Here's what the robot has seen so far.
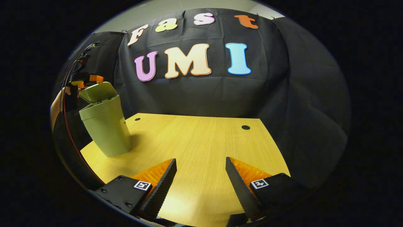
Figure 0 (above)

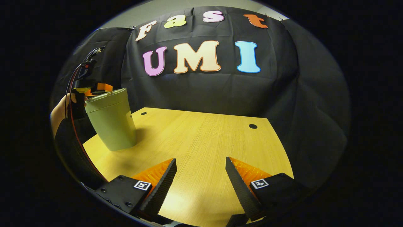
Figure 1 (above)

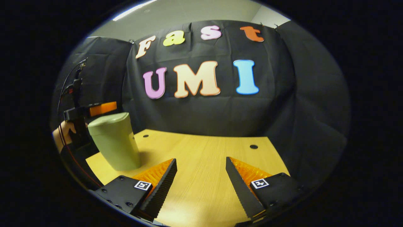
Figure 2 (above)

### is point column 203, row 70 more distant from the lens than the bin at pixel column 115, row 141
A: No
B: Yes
B

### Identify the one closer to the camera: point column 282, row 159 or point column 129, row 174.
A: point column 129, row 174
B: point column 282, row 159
A

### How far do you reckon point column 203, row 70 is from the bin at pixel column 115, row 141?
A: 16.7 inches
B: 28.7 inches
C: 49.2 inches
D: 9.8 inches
B

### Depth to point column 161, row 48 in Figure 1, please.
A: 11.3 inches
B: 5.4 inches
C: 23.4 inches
C

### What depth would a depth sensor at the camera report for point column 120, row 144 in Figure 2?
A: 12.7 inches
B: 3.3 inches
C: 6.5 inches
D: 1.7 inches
A

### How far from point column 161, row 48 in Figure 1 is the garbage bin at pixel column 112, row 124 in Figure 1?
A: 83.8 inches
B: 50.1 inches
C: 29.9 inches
C

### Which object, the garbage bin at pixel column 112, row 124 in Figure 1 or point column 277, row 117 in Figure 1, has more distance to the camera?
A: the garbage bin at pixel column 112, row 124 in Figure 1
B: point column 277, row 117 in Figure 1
B

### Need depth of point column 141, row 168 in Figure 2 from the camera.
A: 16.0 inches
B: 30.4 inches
A

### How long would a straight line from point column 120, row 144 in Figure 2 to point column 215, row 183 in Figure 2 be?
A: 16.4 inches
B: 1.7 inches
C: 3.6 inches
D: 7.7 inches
A

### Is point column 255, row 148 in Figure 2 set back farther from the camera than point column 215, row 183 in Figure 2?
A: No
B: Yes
B

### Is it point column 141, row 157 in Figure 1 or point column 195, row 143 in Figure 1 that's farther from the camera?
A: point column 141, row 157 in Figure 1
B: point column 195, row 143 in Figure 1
B

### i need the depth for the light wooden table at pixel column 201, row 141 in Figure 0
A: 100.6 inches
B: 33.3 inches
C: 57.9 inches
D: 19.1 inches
D

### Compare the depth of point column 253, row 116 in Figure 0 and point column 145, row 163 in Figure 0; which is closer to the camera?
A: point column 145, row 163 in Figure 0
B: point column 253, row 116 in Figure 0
A

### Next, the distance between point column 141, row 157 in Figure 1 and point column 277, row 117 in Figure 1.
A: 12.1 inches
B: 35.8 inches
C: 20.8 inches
B

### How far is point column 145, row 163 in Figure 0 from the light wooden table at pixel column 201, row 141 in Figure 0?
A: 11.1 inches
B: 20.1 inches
A

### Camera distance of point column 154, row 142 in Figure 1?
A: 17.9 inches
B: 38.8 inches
A

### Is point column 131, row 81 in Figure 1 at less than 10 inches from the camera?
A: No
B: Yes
A

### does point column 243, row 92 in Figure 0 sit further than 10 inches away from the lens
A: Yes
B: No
A

